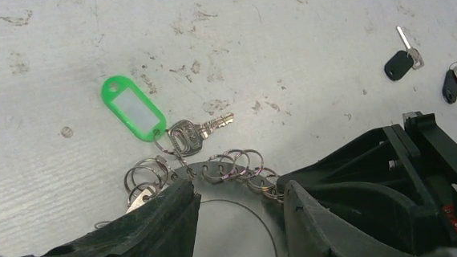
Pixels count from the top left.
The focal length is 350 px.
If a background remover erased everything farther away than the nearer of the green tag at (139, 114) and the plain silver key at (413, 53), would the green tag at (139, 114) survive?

Yes.

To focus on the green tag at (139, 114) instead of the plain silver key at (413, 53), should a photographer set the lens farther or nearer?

Nearer.

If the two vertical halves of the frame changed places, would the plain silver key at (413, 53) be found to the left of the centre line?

Yes.

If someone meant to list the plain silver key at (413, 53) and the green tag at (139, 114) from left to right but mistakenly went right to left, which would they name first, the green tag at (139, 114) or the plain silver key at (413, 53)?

The plain silver key.

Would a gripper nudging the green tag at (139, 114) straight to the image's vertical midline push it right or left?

Right.

